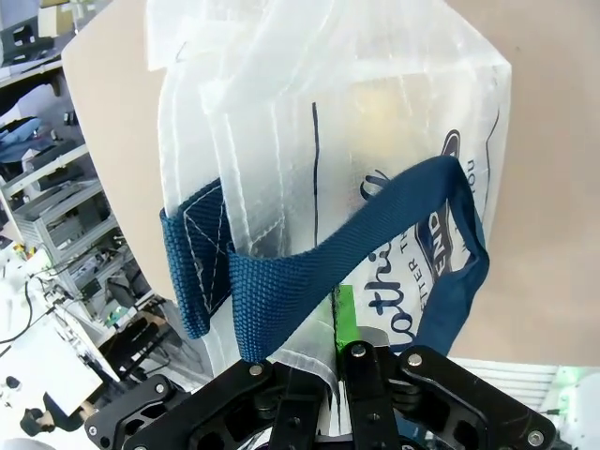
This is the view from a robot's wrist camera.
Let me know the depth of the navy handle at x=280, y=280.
0.093 metres
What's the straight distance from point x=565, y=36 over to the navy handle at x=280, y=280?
0.313 metres
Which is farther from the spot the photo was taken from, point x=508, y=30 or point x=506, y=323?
Point x=506, y=323
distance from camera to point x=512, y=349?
0.353 metres
